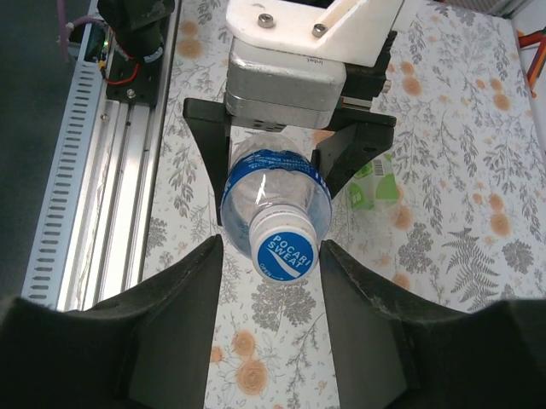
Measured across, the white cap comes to 1.1 inches.
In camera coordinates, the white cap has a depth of 5.5 inches.
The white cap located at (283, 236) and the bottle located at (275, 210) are 0.6 inches apart.
